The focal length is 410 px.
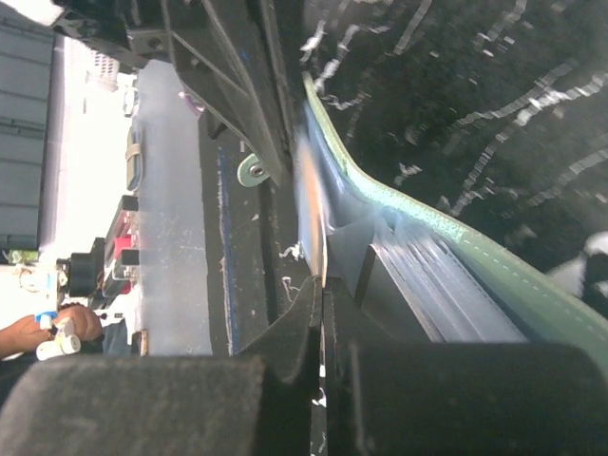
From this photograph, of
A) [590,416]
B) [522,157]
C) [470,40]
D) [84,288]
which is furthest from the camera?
[84,288]

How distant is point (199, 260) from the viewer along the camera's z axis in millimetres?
457

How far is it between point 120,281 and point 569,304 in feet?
3.025

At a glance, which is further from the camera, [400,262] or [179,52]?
[179,52]

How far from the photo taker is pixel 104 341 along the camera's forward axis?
105.0 centimetres

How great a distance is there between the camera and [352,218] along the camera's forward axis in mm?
141

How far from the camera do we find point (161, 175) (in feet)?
2.132

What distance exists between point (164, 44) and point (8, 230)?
7.283 ft

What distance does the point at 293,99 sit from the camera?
0.523ft

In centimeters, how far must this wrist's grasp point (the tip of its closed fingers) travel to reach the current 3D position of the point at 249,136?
7.5

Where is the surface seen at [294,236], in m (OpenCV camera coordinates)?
(-0.006, 0.006, 0.280)

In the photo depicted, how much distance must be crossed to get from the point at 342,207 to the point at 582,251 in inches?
3.07

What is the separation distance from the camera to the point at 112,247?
918 millimetres

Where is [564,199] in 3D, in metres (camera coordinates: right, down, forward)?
(0.085, -0.009, 0.129)

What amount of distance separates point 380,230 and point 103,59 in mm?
1037

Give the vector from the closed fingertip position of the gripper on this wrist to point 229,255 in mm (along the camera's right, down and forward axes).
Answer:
(-76, 4, 236)

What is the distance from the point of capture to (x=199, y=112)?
1.611ft

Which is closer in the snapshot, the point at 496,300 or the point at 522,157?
the point at 496,300

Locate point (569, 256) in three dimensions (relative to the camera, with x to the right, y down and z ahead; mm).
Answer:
(85, 9, 126)

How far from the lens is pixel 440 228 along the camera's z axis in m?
0.127

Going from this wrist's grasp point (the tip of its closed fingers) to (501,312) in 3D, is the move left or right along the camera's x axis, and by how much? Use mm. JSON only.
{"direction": "right", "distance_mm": 47}

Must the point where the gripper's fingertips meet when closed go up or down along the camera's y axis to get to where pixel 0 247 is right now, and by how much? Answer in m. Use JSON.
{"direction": "down", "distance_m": 0.069}

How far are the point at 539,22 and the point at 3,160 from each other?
2.487 m

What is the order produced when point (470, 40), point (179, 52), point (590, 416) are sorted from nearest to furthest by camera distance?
1. point (590, 416)
2. point (470, 40)
3. point (179, 52)

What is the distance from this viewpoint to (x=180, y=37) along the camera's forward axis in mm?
176

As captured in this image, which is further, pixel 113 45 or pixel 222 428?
pixel 113 45
